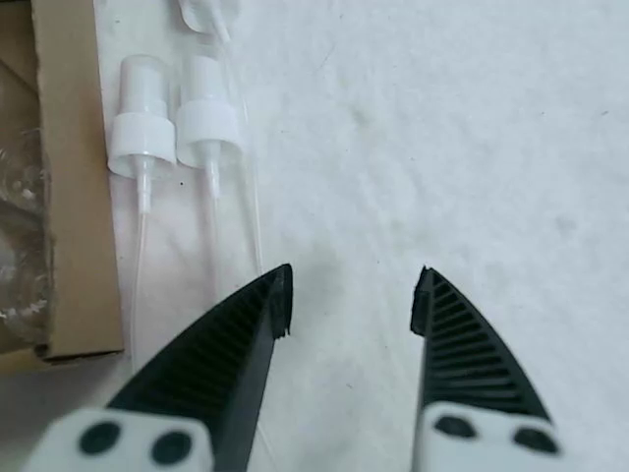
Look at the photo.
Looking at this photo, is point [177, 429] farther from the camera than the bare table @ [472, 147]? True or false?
False
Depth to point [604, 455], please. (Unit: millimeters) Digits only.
155
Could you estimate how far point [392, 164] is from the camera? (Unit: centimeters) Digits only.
17.9
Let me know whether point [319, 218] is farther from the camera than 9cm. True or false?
True
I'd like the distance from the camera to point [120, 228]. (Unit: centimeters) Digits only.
17.1
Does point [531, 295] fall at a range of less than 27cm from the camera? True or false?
True
